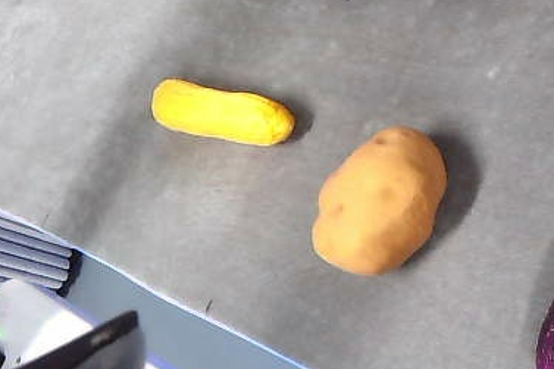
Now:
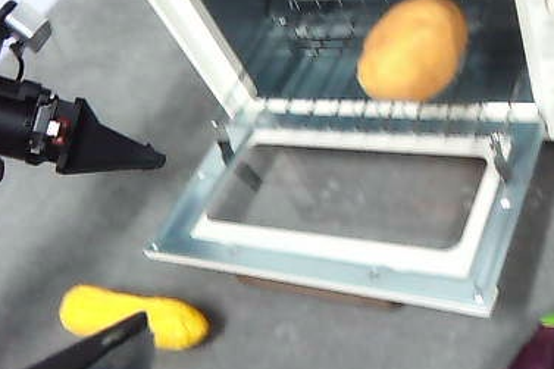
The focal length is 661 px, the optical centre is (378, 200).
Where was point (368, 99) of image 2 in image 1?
out of view
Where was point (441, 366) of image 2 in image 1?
[546, 170]
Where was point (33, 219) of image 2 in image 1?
[122, 5]
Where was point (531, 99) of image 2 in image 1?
out of view
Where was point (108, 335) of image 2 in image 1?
on the gripper
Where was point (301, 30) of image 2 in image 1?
out of view
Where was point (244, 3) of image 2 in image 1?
out of view
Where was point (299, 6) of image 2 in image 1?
out of view
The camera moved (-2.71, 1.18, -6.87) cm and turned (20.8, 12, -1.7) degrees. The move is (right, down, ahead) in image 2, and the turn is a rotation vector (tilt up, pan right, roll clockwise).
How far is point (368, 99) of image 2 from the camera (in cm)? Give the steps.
Same point in image 1: out of view, so can't triangulate
Estimated depth ≈ 55.1 cm
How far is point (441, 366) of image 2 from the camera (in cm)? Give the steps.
Same point in image 1: (546, 170)
Lens distortion: small
Corrected for the turn = (546, 170) rotated by (-20.8, -12, 1.7) degrees = (405, 418)
Parallax in y = 418 - 366 = 52 px
Pixels from centre = 418 - 200 = 218 px
Depth = (focal length × move down - pixels from centre × move ahead) / parallax = (661 × 1.18 - 218 × (-6.87)) / 52 = (779.98 - (-1497.66)) / 52 = 2277.64 / 52 = 43.8 cm
